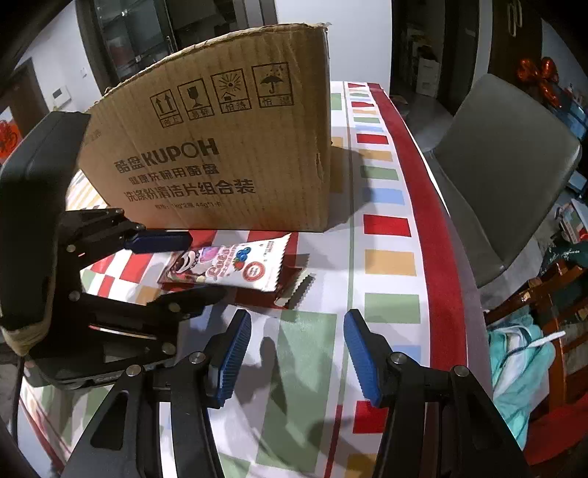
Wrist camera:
Q1. Compute the depth of the spot at pixel (x=353, y=311) in camera coordinates.
A1. 116 millimetres

Q2. Is the spot at pixel (x=204, y=192) more than 400 millimetres from where the picture was taken? (Y/N)
A2. N

Q3. How do the spot at pixel (x=369, y=79) and the spot at pixel (x=429, y=297) compare, which is closer to the camera?
A3. the spot at pixel (x=429, y=297)

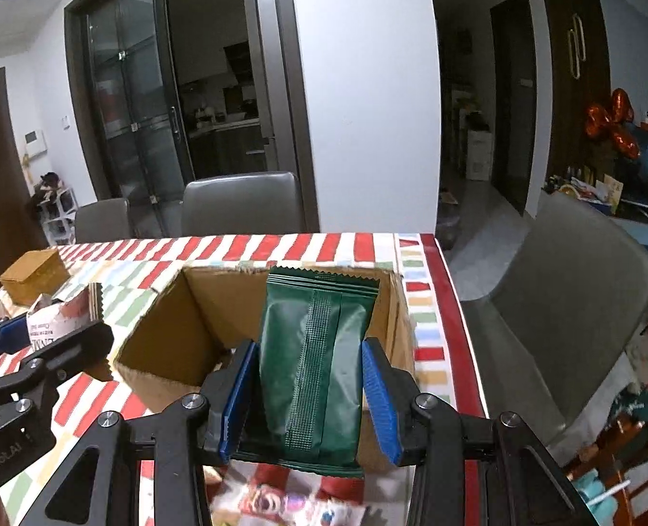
Q4. Compute the depth of the spot at pixel (x=261, y=241) in camera coordinates.
A4. 652 millimetres

Q5. Is the spot at pixel (x=366, y=329) more than 90 millimetres from where the picture was taken? (Y/N)
A5. Y

Q6. How do the spot at pixel (x=531, y=119) and the spot at pixel (x=232, y=18) compare, which is closer to the camera?
A6. the spot at pixel (x=531, y=119)

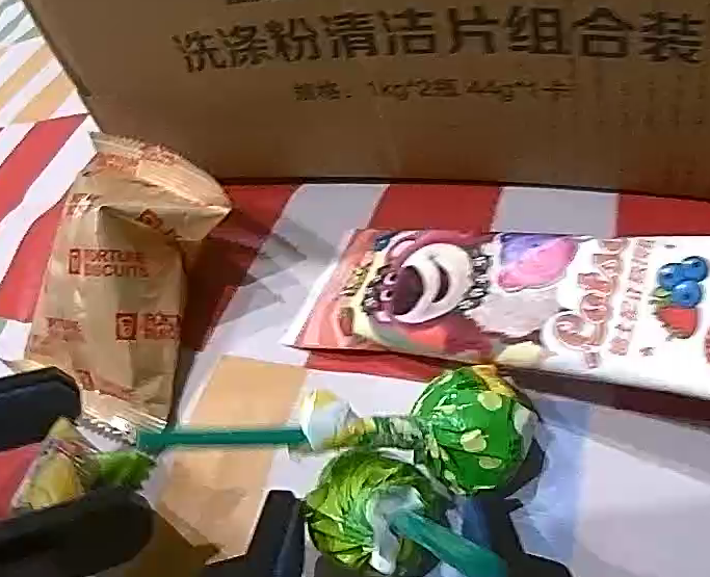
Q7. Compute the depth of the spot at pixel (x=481, y=6) in camera coordinates.
A7. 131 millimetres

Q8. Is the spot at pixel (x=160, y=15) more than 100 millimetres from where the picture was taken? (Y/N)
A8. Y

Q9. How do the spot at pixel (x=9, y=287) and the spot at pixel (x=667, y=180) compare, which is closer to the camera?
A9. the spot at pixel (x=667, y=180)

